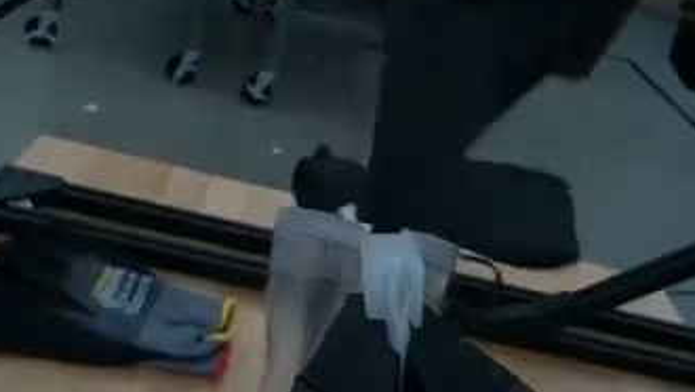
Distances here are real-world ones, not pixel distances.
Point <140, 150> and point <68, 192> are 167.0 cm apart.
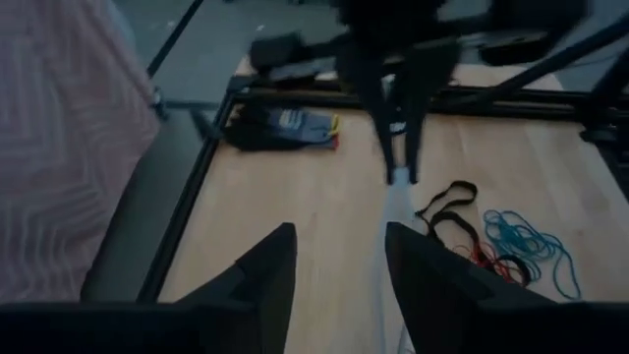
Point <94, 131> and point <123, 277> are 54.4 cm apart.
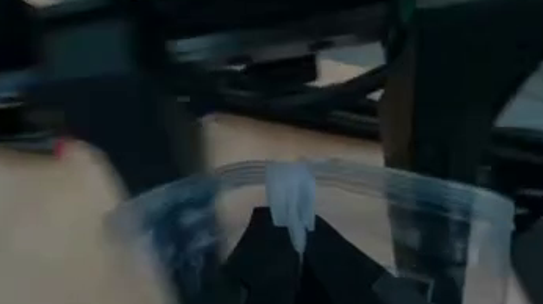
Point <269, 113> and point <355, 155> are 11.7 cm apart.
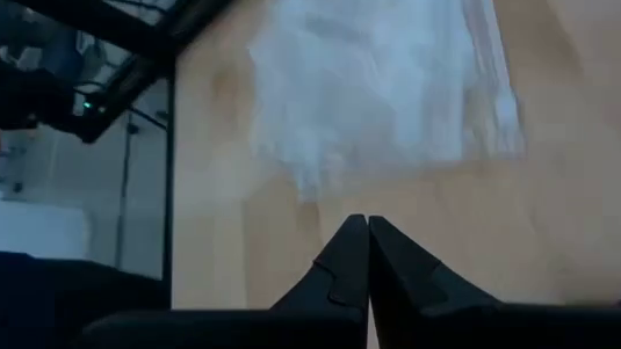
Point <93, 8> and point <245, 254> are 32.7 cm apart.
